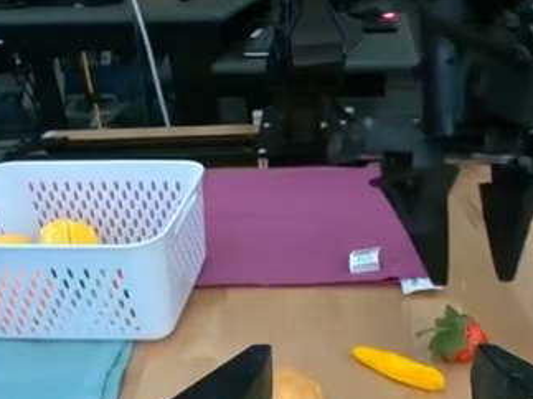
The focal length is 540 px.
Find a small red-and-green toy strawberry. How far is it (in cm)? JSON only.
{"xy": [459, 335], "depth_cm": 34.7}
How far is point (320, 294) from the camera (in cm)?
43.0
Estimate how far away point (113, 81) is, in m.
2.473
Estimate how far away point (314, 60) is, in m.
0.592
